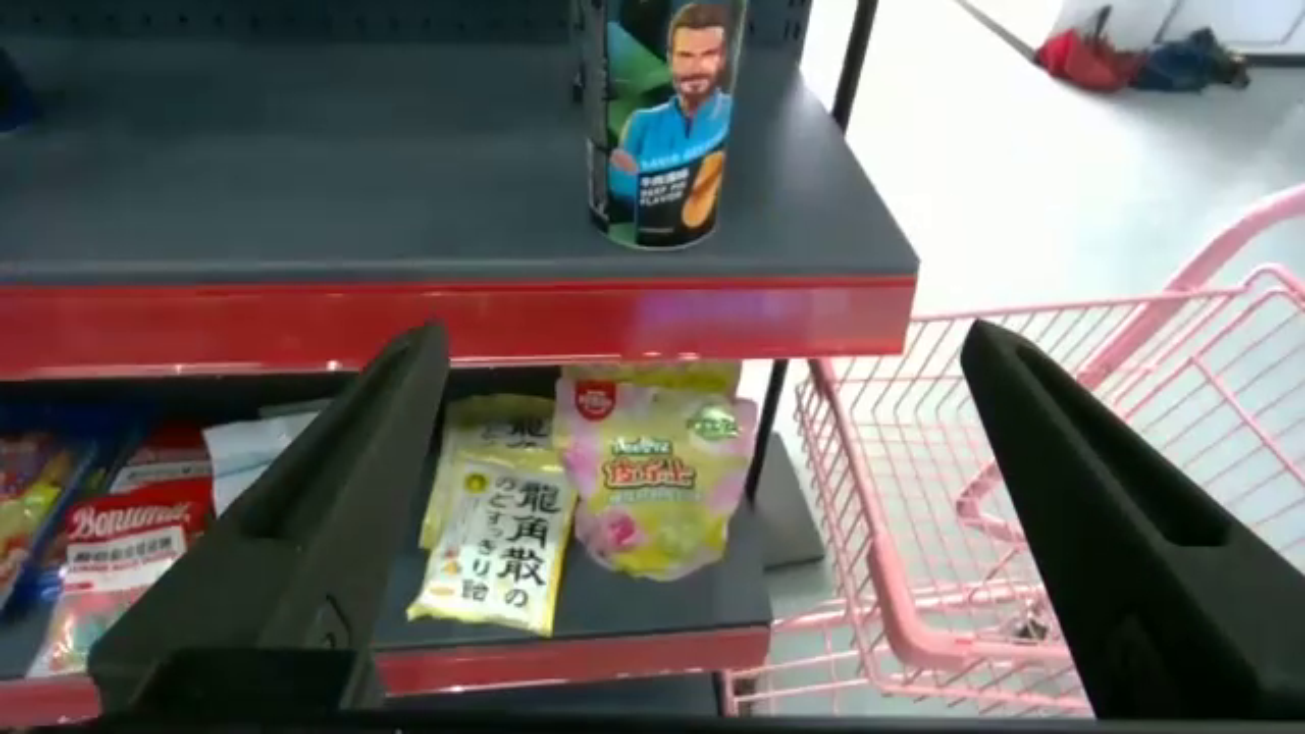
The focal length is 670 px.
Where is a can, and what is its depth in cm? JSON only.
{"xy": [659, 43], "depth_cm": 25.0}
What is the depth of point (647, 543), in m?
0.620
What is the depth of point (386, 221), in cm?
32.7
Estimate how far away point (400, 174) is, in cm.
36.3
